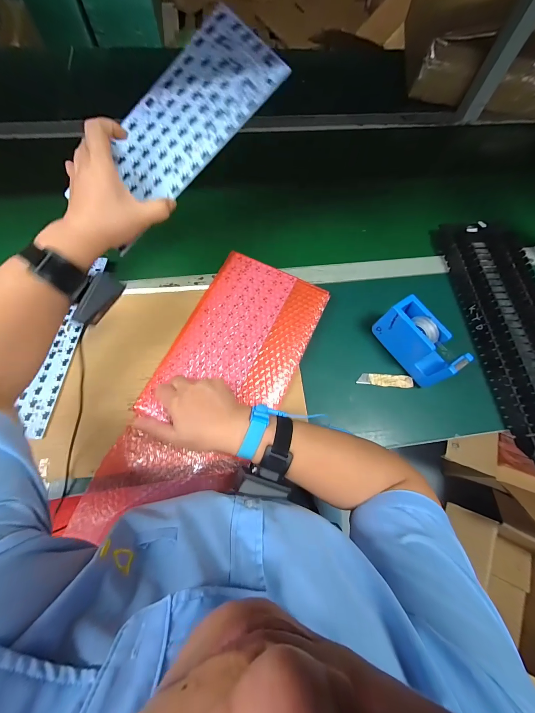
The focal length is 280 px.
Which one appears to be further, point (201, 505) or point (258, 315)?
point (258, 315)

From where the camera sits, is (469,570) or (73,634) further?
(469,570)

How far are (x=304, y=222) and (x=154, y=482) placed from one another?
740 mm

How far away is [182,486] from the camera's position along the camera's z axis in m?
0.384

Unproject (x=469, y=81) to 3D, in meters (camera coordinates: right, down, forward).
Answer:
(0.493, -0.672, 0.682)

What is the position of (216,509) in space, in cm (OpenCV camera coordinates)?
(-5.2, 15.7, 28.7)

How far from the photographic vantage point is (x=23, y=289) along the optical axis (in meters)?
0.312

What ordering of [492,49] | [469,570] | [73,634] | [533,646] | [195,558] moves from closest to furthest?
[73,634], [195,558], [469,570], [492,49], [533,646]

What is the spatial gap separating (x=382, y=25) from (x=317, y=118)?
1060 millimetres

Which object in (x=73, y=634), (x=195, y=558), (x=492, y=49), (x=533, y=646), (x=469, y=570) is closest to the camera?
(x=73, y=634)

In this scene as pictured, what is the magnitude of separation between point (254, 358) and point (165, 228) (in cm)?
57.6

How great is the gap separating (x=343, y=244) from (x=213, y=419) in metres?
0.612

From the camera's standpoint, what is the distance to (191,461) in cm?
39.3

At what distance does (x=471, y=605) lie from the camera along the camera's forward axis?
0.757 feet

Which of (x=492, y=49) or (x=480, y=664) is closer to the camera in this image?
(x=480, y=664)

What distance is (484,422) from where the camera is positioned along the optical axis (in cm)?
46.2

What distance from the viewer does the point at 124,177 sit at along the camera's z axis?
37.1cm

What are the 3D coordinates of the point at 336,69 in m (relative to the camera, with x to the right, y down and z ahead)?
(0.297, -1.242, 1.206)

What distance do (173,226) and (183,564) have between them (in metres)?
0.813

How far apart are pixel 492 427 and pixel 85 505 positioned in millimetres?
619

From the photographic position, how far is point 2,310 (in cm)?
29.9

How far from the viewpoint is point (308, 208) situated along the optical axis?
30.59 inches

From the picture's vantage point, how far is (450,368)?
15.30 inches
